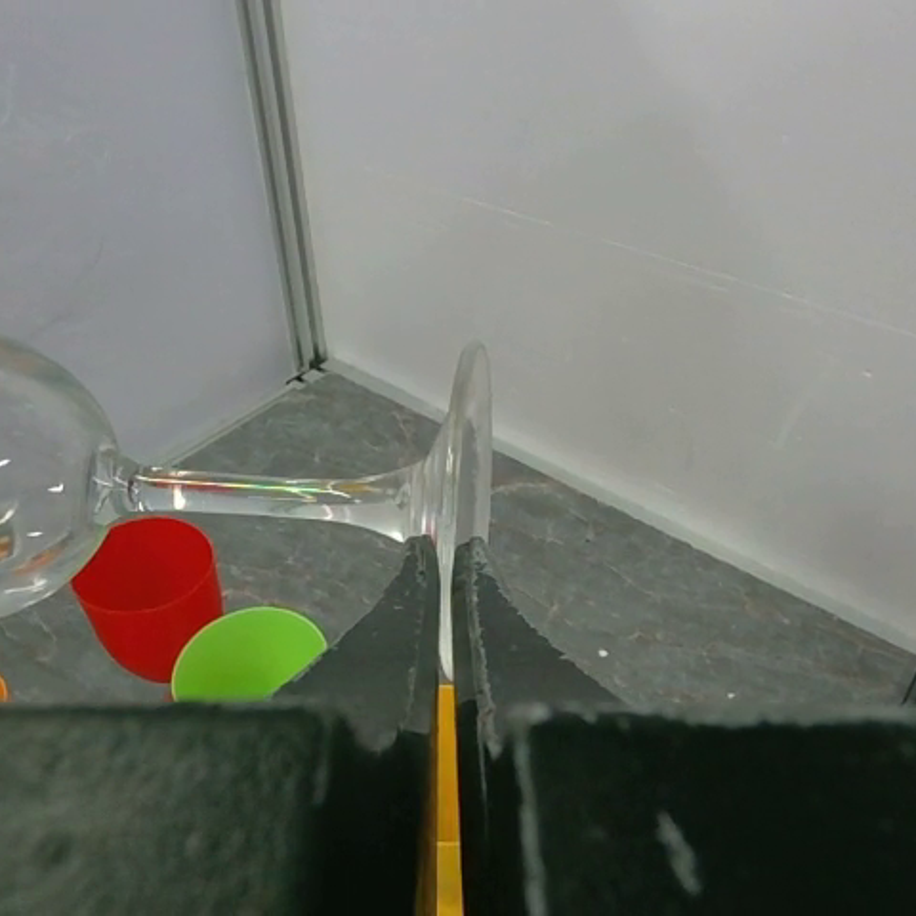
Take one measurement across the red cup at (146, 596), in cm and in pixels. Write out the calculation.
Actual span ≈ 8.8 cm
Edges: (105, 648), (198, 531)
Span in pixels = √((198 − 105)² + (648 − 531)²) = 149 px
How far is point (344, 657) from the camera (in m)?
0.09
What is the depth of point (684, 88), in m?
0.57
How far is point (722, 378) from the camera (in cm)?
66.5
